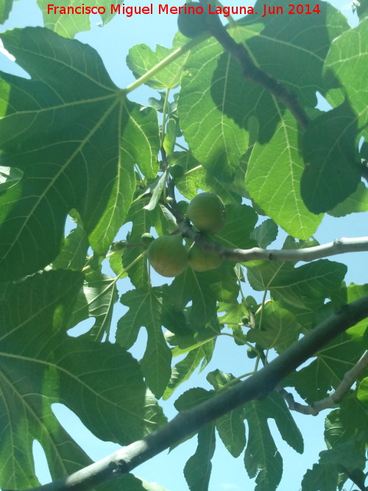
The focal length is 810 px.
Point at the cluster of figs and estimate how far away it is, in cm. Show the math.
Pixel: (194, 255)
Endpoints: (161, 274), (221, 200)
Span in the image = sqrt((221 - 161)^2 + (274 - 200)^2) = 95 px
True span ≈ 9.3 cm
Distance from the camera = focal length * true span / span in the image = 810 * 9.3 / 95 = 79.3 cm
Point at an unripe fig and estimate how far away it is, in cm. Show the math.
Pixel: (207, 213)
Endpoints: (198, 194), (216, 232)
Span in the image = sqrt((216 - 198)^2 + (232 - 194)^2) = 42 px
True span ≈ 4.1 cm
Distance from the camera = focal length * true span / span in the image = 810 * 4.1 / 42 = 79.1 cm
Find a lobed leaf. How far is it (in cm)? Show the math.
Pixel: (156, 340)
Endpoints: (137, 288), (160, 396)
Span in the image = sqrt((160 - 137)^2 + (396 - 288)^2) = 110 px
True span ≈ 12.5 cm
Distance from the camera = focal length * true span / span in the image = 810 * 12.5 / 110 = 92.0 cm
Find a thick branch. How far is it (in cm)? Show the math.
Pixel: (256, 71)
Endpoints: (202, 0), (308, 124)
Span in the image = sqrt((308 - 202)^2 + (124 - 0)^2) = 163 px
True span ≈ 13.4 cm
Distance from the camera = focal length * true span / span in the image = 810 * 13.4 / 163 = 66.6 cm
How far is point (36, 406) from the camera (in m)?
0.724
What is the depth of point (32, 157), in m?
0.732
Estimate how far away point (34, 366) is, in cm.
71.6
